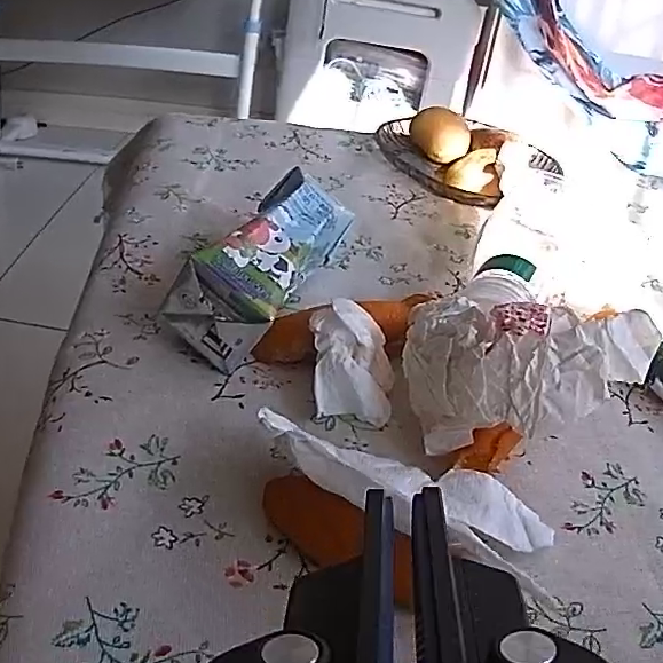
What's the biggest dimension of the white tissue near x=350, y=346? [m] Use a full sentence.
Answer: Judging from the image, the white tissue near x=350, y=346 is about 0.051 metres long.
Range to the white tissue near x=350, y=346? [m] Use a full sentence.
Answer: From where the picture was taken, the white tissue near x=350, y=346 is about 0.310 metres away.
